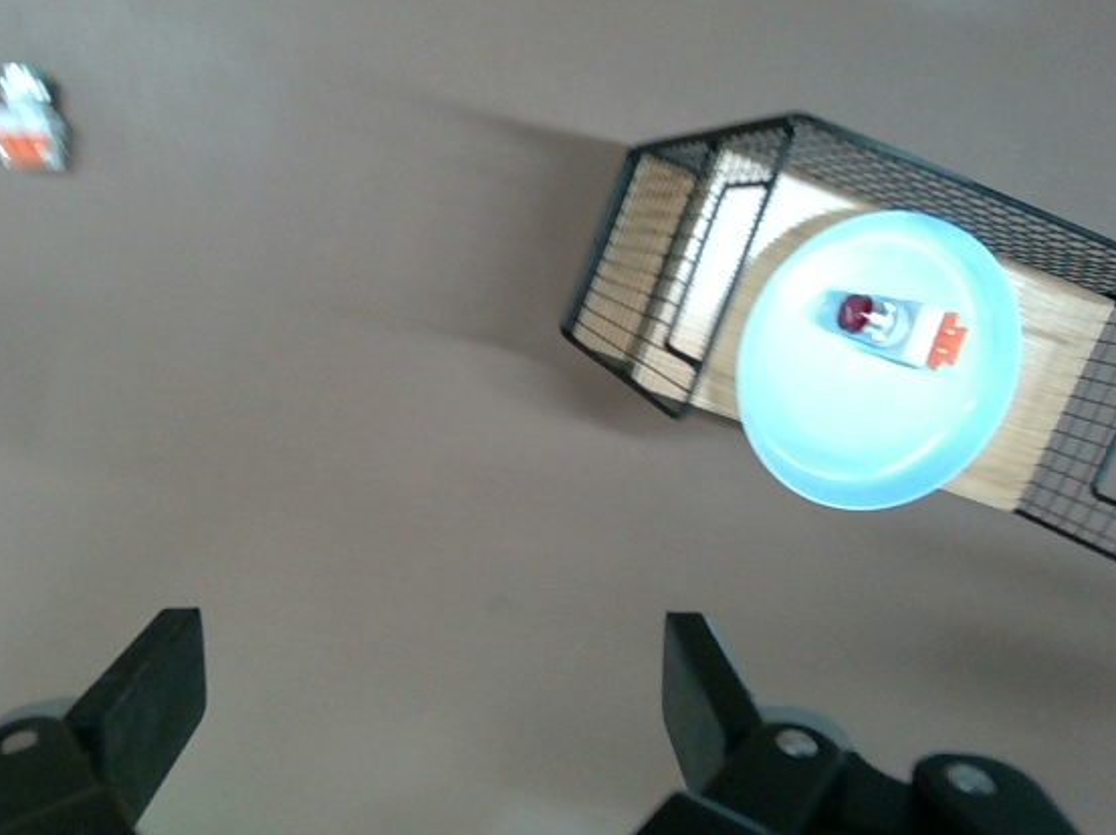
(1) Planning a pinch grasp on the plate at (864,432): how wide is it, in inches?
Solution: 7.1 in
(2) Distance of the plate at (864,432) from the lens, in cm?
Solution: 50.1 cm
